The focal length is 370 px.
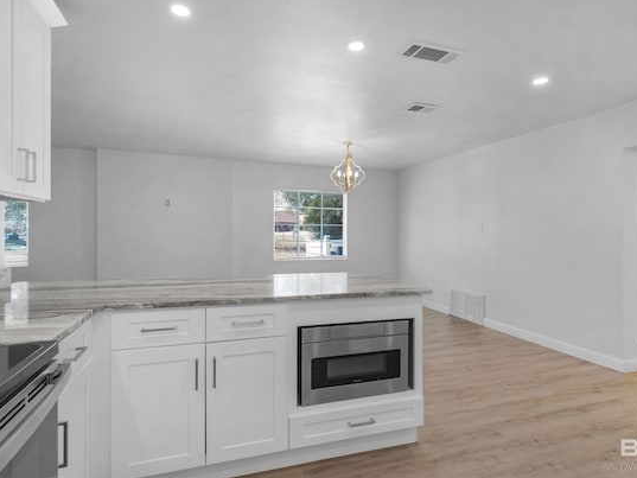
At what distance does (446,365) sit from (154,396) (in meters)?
2.90

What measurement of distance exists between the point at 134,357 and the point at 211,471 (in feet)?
2.48

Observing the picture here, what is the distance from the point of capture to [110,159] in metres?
5.83

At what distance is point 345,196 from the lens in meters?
7.37

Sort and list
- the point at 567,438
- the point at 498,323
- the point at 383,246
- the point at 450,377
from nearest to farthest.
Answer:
the point at 567,438, the point at 450,377, the point at 498,323, the point at 383,246

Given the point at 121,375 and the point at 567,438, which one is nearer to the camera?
the point at 121,375

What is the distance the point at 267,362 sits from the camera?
6.51ft

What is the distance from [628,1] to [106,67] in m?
3.45

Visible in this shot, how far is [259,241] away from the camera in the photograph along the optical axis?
21.9ft

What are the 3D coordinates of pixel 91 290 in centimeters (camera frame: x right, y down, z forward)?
(-130, 29, 214)

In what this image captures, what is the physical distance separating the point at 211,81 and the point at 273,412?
2.62 meters

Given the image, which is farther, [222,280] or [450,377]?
[450,377]

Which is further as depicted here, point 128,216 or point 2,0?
point 128,216

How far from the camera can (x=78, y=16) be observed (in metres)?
2.21

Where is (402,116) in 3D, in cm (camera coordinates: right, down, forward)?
(92, -134, 409)

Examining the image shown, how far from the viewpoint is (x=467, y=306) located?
562 cm

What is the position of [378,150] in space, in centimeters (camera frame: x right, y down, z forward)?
(93, -137, 573)

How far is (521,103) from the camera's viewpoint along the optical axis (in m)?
3.63

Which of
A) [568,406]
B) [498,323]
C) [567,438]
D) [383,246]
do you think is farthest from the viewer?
[383,246]

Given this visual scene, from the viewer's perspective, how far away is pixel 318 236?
729 centimetres

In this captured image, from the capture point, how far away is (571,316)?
4087mm

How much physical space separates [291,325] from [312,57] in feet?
6.30

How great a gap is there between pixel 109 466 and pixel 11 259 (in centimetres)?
528
